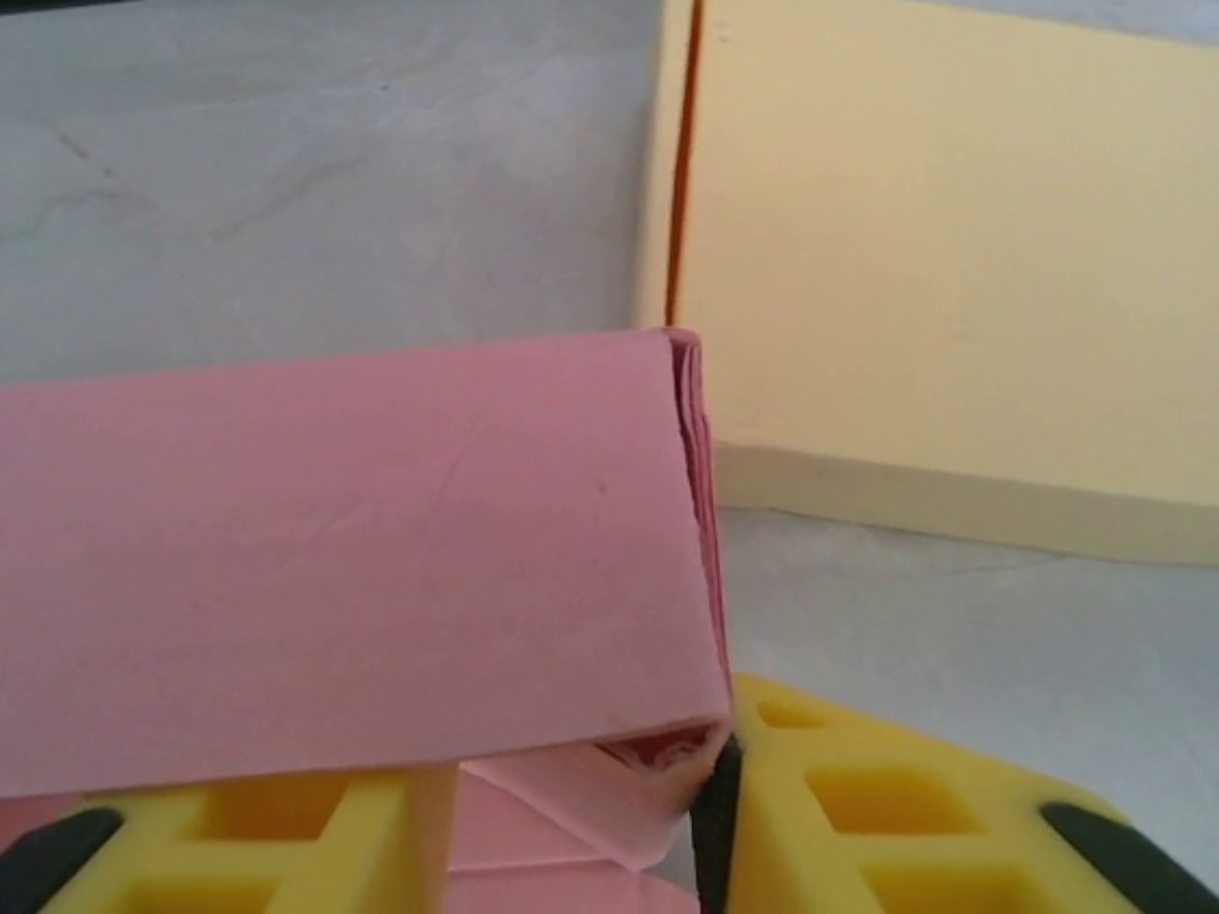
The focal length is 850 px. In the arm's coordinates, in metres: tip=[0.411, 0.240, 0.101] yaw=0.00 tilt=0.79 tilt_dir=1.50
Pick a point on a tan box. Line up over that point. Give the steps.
Tan box: at (956, 238)
Where the gripper would land: (574, 718)
Error right in the image: about 0.077 m
Error up in the image: about 0.084 m
Image right, in the arm's axes = (cos(yaw), sin(yaw)) = (cos(0.00), sin(0.00)) = (1.000, 0.000)
Image up, in the arm's axes = (-sin(yaw), cos(yaw)) = (0.000, 1.000)
Move = error right * image right + error up * image up = 0.077 * (1.000, 0.000) + 0.084 * (0.000, 1.000) = (0.077, 0.084) m
Target = tip + move = (0.411, 0.240) + (0.077, 0.084) = (0.488, 0.324) m
Length of the move = sqrt(0.077^2 + 0.084^2) = 0.114 m
Lined up to begin with (within 0.02 m)? 0.114 >= 0.02, so no
